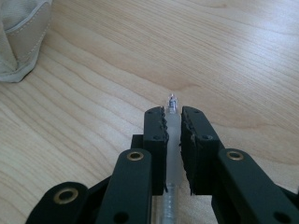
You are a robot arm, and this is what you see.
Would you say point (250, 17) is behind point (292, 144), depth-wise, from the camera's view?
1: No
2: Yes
2
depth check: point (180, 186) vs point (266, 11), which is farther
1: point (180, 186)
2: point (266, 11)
2
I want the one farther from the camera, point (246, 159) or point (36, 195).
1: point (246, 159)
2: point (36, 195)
2
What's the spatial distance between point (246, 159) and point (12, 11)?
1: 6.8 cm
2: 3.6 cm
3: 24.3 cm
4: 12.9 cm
4
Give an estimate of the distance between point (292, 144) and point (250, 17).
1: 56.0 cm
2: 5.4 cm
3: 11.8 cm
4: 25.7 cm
3
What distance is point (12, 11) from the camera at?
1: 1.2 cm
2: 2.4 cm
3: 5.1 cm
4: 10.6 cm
4
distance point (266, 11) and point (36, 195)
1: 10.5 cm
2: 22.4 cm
2
